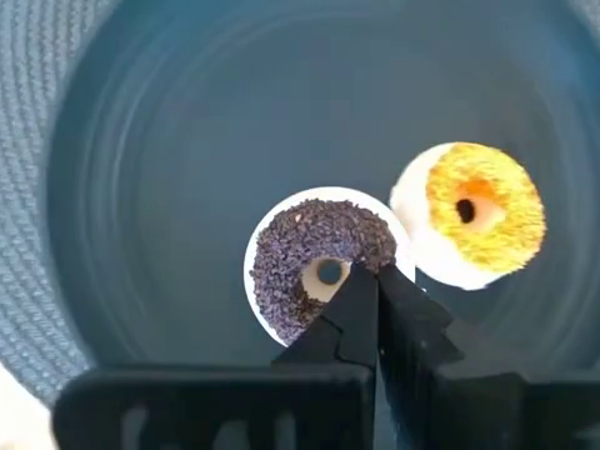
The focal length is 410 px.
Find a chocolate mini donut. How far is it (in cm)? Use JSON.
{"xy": [323, 230], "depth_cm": 11.1}
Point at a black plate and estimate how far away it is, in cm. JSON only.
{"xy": [243, 101], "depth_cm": 15.1}
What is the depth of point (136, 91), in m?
0.141
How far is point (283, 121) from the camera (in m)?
0.151
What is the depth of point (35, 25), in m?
0.158
